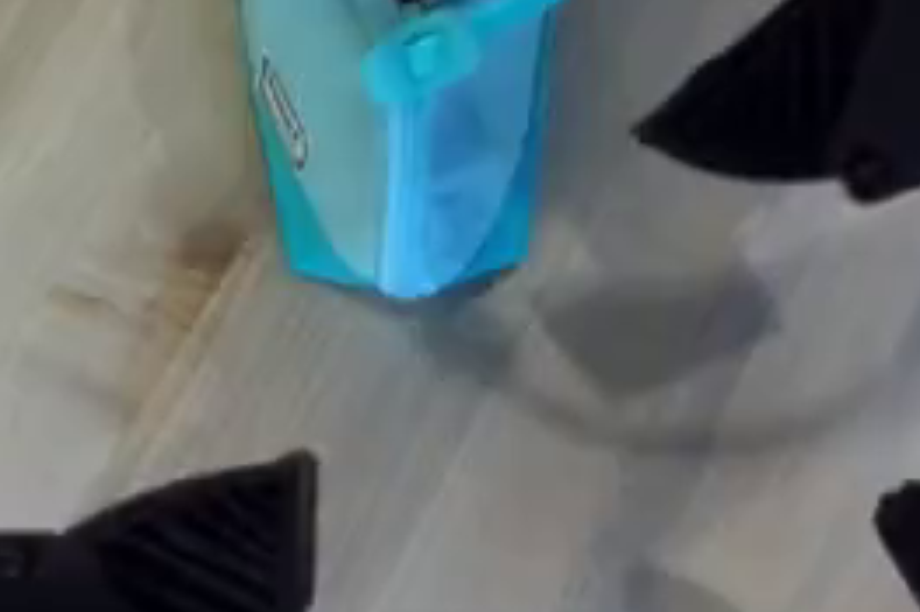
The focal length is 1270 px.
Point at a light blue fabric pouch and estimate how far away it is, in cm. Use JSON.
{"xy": [390, 85], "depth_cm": 32.0}
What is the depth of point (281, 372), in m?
0.399
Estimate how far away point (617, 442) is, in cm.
39.4
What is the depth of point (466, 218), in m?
0.369
